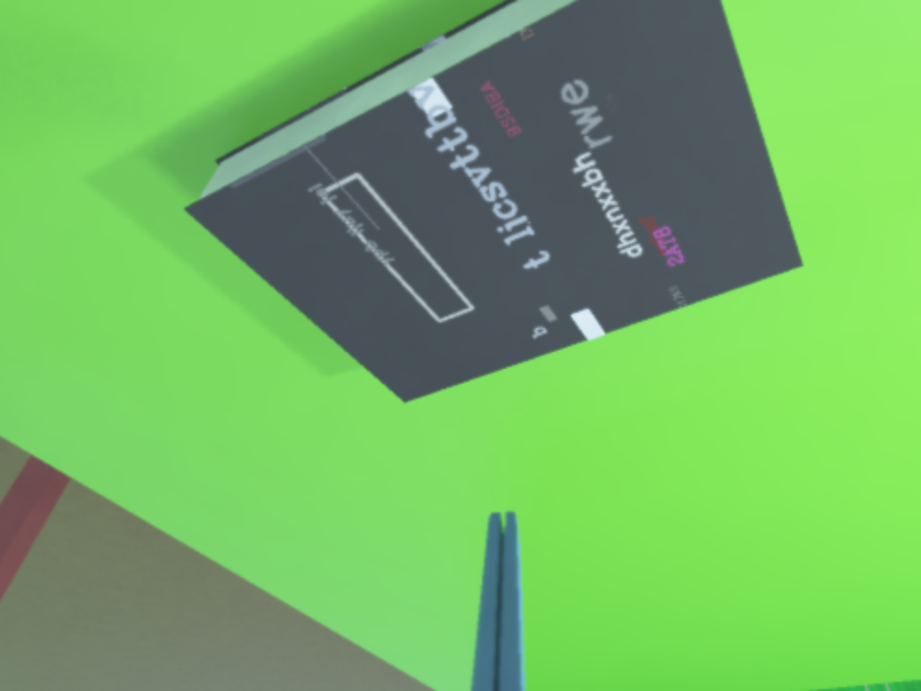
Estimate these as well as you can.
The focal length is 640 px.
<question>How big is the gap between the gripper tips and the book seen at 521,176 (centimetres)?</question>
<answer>Roughly 11.7 cm.</answer>
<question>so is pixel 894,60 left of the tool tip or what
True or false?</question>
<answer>False.</answer>
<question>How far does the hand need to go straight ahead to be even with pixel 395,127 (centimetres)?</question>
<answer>Roughly 11.6 cm.</answer>
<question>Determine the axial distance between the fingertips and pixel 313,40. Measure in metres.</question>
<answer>Roughly 0.146 m.</answer>
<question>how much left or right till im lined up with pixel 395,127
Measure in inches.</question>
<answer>Left by 1.4 in.</answer>
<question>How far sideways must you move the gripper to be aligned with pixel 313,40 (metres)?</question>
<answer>Left by 0.062 m.</answer>
